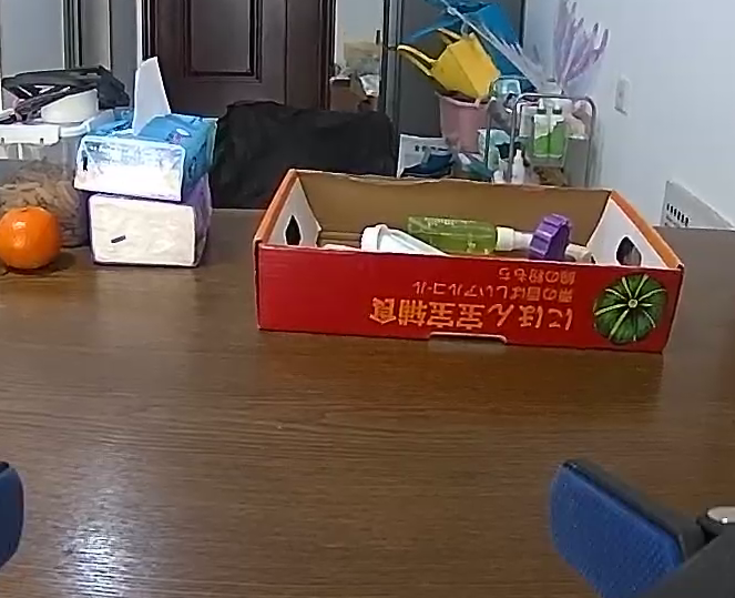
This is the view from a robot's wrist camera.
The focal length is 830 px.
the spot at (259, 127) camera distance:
81 inches
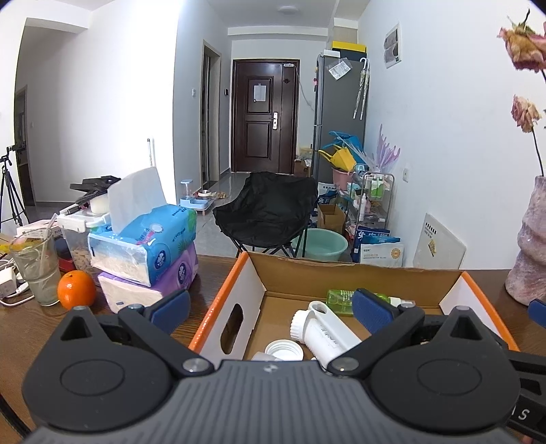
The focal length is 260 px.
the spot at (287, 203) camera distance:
61 inches
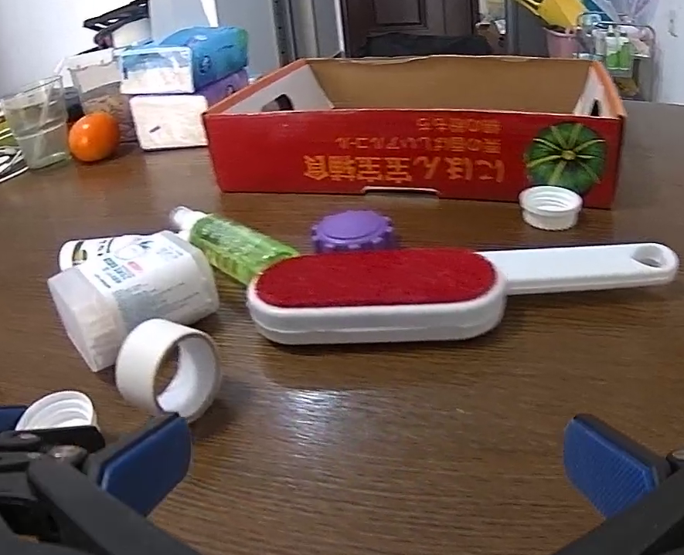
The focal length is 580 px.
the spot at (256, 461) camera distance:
9 inches
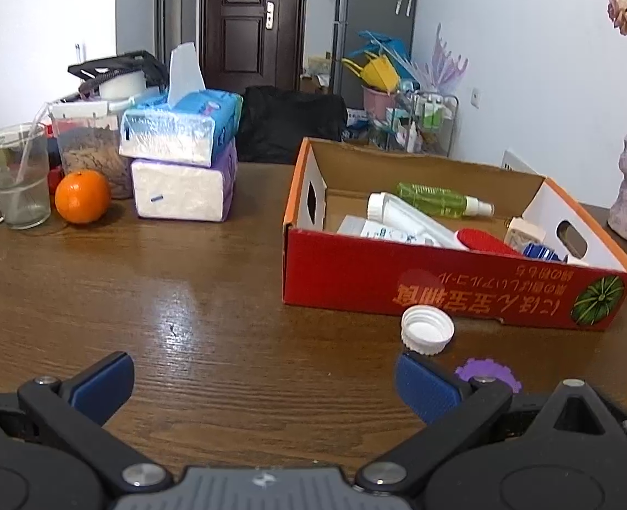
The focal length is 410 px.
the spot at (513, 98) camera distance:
55 inches
